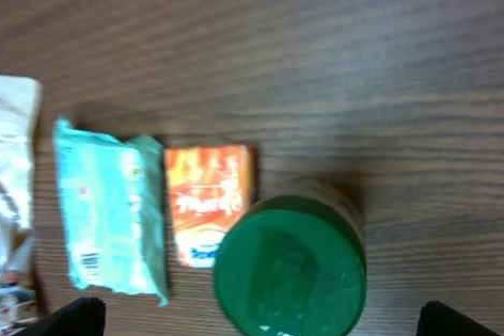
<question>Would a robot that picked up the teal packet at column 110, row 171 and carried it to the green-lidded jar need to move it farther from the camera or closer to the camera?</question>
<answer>closer</answer>
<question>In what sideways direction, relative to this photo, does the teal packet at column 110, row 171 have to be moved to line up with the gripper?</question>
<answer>right</answer>
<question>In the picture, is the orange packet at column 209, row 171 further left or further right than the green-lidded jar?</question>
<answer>left</answer>
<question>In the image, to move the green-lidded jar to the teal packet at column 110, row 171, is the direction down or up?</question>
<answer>up</answer>
